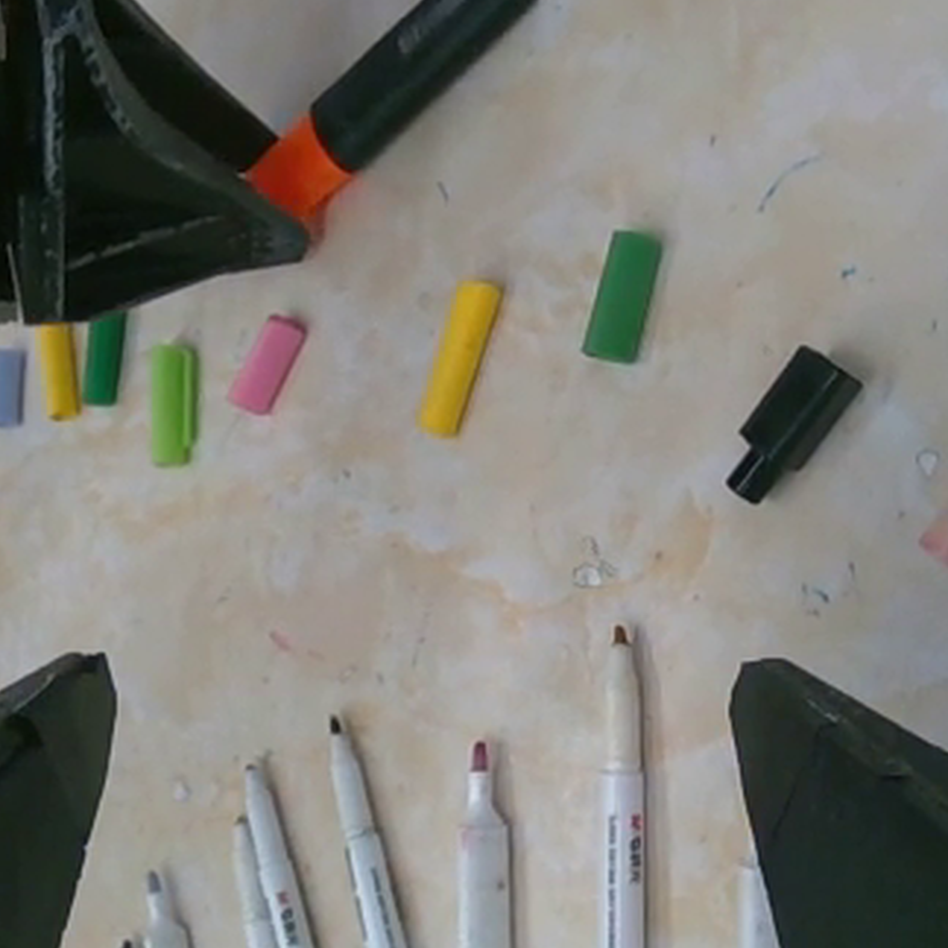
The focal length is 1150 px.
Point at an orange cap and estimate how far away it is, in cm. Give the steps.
Location: (291, 174)
Edges: (276, 146), (328, 197)
Size in pixels = √((328 − 276)² + (197 − 146)²) = 73 px
Physical size ≈ 2.2 cm
Distance from the camera = focal length × physical size ÷ size in pixels = 1150 × 2.2 ÷ 73 = 34.7 cm
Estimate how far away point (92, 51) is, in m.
0.251
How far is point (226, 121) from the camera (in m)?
0.344
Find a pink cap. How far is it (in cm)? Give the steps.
Location: (276, 346)
Edges: (244, 411), (290, 319)
Size in pixels = √((290 − 244)² + (411 − 319)²) = 103 px
Physical size ≈ 3.2 cm
Distance from the camera = focal length × physical size ÷ size in pixels = 1150 × 3.2 ÷ 103 = 35.7 cm
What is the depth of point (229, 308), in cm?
38.0
